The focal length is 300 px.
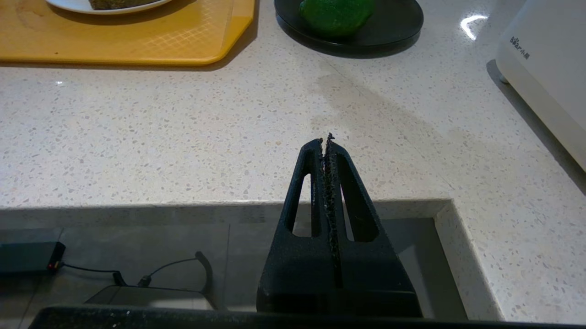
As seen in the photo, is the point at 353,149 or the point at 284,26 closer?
the point at 353,149

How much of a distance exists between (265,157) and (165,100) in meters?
0.124

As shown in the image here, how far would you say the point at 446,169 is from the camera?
10.47 inches

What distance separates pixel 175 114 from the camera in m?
0.286

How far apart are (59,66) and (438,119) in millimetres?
408

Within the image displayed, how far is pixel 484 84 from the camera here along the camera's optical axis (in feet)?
1.125

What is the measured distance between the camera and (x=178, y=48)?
34.5cm

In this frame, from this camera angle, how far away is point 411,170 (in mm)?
264

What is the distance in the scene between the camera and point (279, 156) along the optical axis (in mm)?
264

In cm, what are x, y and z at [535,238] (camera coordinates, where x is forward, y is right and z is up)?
(23.1, 19.1, -5.8)

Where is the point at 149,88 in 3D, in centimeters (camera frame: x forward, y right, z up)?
(30.5, -15.0, 8.0)

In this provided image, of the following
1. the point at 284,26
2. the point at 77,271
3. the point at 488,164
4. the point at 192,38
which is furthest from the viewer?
the point at 77,271

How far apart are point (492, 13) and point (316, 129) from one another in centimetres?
37.7

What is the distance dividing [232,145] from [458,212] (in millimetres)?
201

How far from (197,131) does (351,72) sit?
0.609 feet

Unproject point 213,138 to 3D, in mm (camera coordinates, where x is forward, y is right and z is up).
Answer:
(271, -75, 25)

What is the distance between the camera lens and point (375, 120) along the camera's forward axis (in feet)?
0.973

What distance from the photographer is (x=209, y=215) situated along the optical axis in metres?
0.240

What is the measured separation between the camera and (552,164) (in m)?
0.278

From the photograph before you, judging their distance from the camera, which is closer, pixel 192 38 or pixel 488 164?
pixel 488 164

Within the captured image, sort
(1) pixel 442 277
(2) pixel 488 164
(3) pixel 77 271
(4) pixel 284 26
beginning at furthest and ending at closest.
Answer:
(3) pixel 77 271 > (4) pixel 284 26 > (2) pixel 488 164 > (1) pixel 442 277

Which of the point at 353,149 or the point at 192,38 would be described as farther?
the point at 192,38

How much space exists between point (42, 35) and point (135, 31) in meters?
0.102
